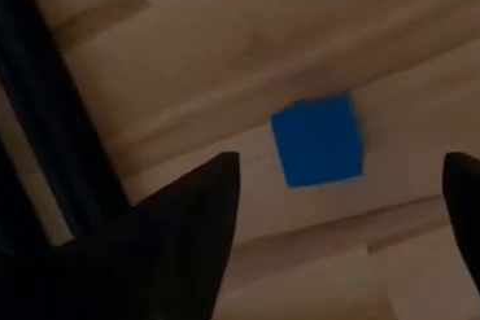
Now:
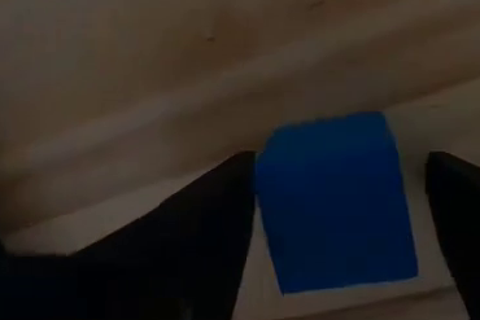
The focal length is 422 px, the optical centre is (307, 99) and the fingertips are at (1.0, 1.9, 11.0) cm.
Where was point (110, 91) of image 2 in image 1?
[190, 86]
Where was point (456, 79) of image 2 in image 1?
[393, 70]
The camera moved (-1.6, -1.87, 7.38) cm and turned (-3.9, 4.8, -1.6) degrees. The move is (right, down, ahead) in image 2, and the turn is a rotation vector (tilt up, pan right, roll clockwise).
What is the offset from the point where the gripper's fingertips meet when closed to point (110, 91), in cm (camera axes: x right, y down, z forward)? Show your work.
In image 1: (190, 86)
Lens distortion: small
Corrected for the turn = (190, 86) rotated by (3.9, -4.8, 1.6) degrees = (151, 52)
Parallax in x = 151 − 110 = 41 px
Pixels from centre = 151 − 307 = -156 px
Depth = (focal length × move right − pixels from centre × move ahead) / parallax = (422 × (-1.6) − (-156) × 7.38) / 41 = (-675.2 − (-1151.28)) / 41 = 476.08 / 41 = 11.6 cm
Right of the camera = (x − centre x) × depth / focal length = (110 − 307) × 11.6 / 422 = -5.4 cm
Down from the camera = (y − centre y) × depth / focal length = (91 − 99) × 11.6 / 422 = -0.2 cm
Offset = (right, down, depth) − fingertips = (-5.4, -0.2, 11.6) − (1.0, 1.9, 11.0) = (-6.4, -2.1, 0.6) cm
Between the fingers? no
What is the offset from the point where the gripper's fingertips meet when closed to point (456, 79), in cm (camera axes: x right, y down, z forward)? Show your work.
In image 1: (393, 70)
Lens distortion: small
Corrected for the turn = (393, 70) rotated by (3.9, -4.8, 1.6) degrees = (358, 43)
Parallax in x = 358 − 456 = -98 px
Pixels from centre = 358 − 307 = 51 px
Depth = (focal length × move right − pixels from centre × move ahead) / parallax = (422 × (-1.6) − 51 × 7.38) / (-98) = (-675.2 − 376.38) / (-98) = -1051.58 / (-98) = 10.7 cm
Right of the camera = (x − centre x) × depth / focal length = (456 − 307) × 10.7 / 422 = 3.8 cm
Down from the camera = (y − centre y) × depth / focal length = (79 − 99) × 10.7 / 422 = -0.5 cm
Offset = (right, down, depth) − fingertips = (3.8, -0.5, 10.7) − (1.0, 1.9, 11.0) = (2.8, -2.4, -0.3) cm
Between the fingers? no
